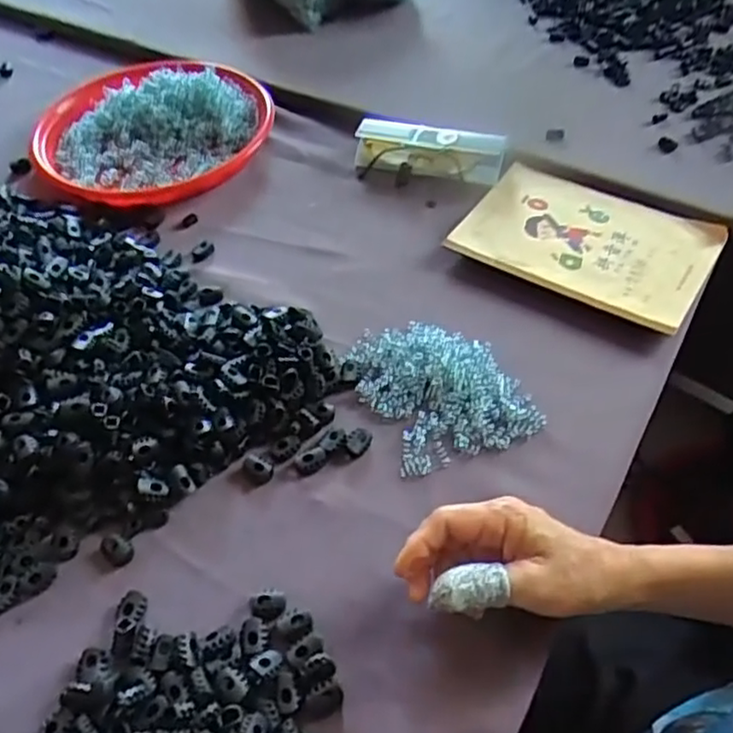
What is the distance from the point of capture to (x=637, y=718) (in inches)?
19.05

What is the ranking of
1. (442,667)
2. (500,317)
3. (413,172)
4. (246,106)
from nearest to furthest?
1. (442,667)
2. (500,317)
3. (413,172)
4. (246,106)

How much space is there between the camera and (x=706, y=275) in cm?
59.9

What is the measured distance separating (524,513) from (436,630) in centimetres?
9.0

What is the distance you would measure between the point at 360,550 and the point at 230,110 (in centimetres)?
52.2

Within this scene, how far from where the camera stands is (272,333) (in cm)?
54.3

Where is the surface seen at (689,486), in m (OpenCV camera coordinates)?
(0.415, 0.154, 0.881)

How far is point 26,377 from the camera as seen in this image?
0.509 metres

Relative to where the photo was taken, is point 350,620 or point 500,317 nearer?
point 350,620

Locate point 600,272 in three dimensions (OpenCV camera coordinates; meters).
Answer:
(0.204, -0.082, 0.600)

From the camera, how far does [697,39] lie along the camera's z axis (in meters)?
0.866

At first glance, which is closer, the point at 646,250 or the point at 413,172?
the point at 646,250

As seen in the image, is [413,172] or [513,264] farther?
[413,172]

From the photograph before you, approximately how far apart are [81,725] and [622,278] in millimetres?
515

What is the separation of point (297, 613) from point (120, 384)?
21.5 centimetres

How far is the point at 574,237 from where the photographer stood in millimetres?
624

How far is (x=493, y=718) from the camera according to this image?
384 millimetres

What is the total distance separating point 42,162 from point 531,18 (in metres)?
0.648

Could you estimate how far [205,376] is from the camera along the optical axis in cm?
51.2

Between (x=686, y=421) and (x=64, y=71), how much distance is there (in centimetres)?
96.9

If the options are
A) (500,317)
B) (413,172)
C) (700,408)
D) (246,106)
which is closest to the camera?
(500,317)

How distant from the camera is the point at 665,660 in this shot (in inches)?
19.44

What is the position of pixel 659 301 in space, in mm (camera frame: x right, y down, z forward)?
(241, -54, 567)
